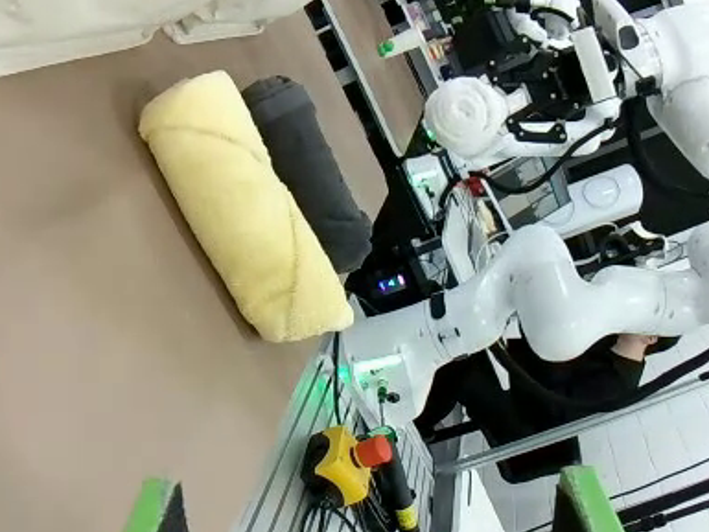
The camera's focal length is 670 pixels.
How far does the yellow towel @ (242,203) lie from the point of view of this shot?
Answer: 0.475 metres
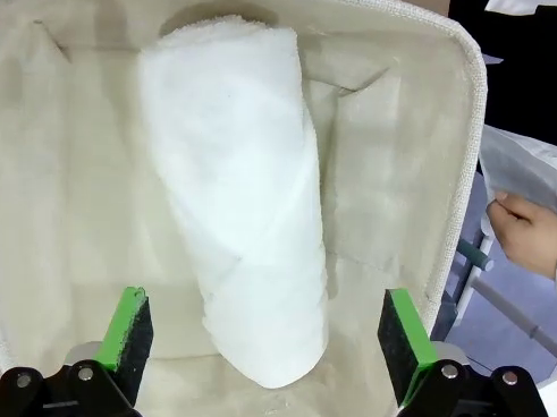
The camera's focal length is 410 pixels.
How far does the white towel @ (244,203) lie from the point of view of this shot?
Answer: 0.198 metres
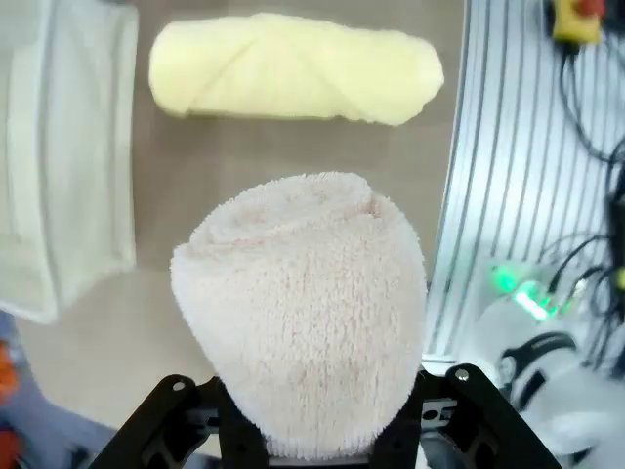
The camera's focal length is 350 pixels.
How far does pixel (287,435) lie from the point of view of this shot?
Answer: 0.086 metres
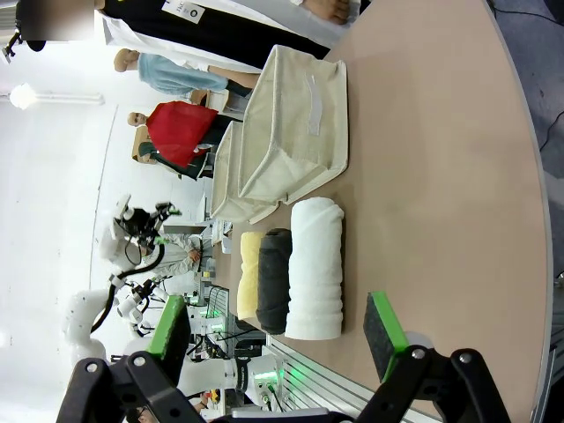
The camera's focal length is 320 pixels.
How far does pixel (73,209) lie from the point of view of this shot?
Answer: 3.893 metres
